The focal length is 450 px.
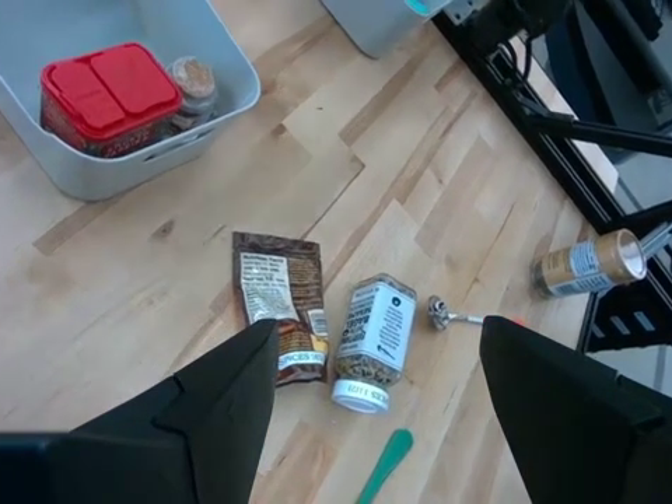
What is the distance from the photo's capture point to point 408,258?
1.503 feet

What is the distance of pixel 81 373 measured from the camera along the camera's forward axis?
27.9cm

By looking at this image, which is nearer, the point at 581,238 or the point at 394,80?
the point at 394,80

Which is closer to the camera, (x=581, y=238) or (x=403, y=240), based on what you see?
(x=403, y=240)

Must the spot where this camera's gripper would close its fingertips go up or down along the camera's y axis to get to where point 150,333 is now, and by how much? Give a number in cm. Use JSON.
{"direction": "down", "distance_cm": 3.6}

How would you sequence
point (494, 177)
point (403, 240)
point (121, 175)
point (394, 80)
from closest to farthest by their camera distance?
point (121, 175), point (403, 240), point (394, 80), point (494, 177)

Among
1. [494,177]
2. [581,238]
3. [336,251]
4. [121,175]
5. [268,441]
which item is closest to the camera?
[121,175]

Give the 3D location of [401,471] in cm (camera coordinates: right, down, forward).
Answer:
(5.5, 18.6, 38.2)

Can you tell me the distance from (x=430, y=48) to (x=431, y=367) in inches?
16.08

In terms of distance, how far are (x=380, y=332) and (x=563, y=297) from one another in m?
0.355

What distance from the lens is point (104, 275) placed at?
302 mm

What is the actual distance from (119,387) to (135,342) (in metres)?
0.029

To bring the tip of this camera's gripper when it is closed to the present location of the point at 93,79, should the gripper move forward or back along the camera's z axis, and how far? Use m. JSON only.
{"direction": "forward", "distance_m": 0.139}

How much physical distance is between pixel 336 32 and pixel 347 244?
0.808 ft

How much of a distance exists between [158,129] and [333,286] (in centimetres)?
19.1

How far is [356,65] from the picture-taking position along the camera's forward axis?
1.643ft

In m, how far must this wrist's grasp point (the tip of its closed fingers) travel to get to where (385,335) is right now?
0.258

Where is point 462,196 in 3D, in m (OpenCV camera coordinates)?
(0.150, -0.065, 0.537)

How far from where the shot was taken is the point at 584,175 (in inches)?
27.19

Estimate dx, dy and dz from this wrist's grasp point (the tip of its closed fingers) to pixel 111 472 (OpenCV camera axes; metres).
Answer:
(-0.033, 0.001, -0.066)

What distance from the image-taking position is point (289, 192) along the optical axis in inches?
15.85

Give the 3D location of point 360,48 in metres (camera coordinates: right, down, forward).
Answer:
(0.028, -0.227, 0.506)

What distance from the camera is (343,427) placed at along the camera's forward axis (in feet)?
1.197

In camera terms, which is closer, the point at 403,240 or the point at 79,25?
the point at 79,25

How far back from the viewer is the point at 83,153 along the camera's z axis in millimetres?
255

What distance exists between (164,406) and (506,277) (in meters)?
0.525

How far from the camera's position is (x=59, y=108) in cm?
23.8
